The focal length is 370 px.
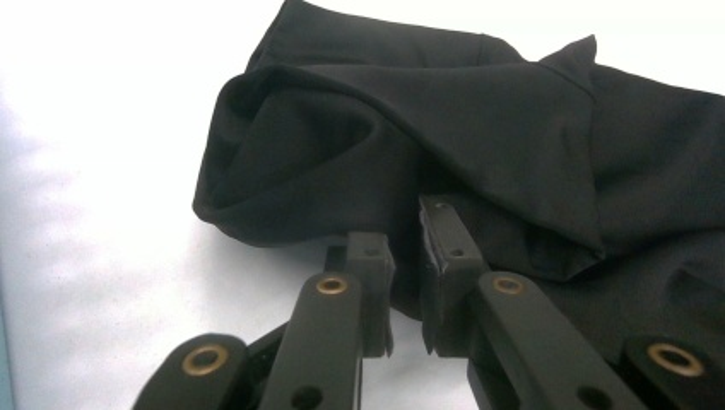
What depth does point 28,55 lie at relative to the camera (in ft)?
0.487

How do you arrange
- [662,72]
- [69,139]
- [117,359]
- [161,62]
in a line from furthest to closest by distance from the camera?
[662,72]
[161,62]
[69,139]
[117,359]

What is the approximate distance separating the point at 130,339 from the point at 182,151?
0.229 ft

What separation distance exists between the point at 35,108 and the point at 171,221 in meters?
0.071

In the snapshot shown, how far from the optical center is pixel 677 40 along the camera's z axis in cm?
26.0

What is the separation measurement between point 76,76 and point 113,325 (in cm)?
10.3

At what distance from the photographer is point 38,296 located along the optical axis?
0.376ft

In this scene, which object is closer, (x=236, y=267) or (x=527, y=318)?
(x=527, y=318)

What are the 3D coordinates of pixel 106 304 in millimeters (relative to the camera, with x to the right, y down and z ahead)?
(-82, 32, 117)

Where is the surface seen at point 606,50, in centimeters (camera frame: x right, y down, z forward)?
(15.6, -10.0, 23.6)

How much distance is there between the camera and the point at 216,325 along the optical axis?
12.2cm

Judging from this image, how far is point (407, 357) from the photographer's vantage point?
5.18 inches

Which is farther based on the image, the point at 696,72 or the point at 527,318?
the point at 696,72

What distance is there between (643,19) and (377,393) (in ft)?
1.011

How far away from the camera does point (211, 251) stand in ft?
0.431

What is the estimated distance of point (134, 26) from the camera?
16.5cm

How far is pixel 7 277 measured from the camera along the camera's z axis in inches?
4.54
